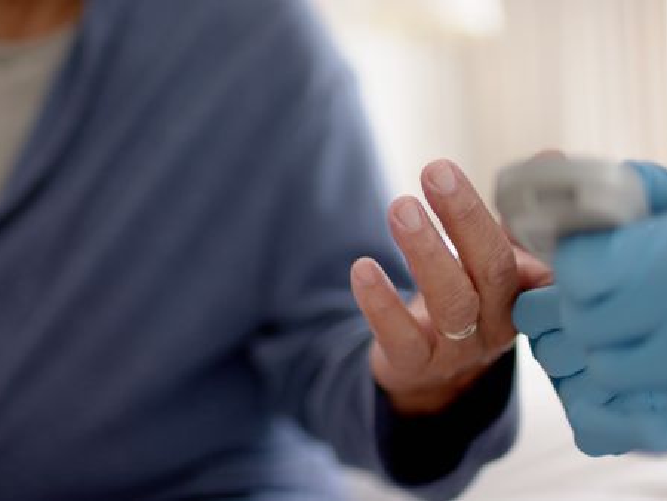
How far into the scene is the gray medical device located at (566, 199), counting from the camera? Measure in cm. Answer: I'd say 50.9 cm.
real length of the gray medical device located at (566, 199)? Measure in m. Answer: 0.060 m.
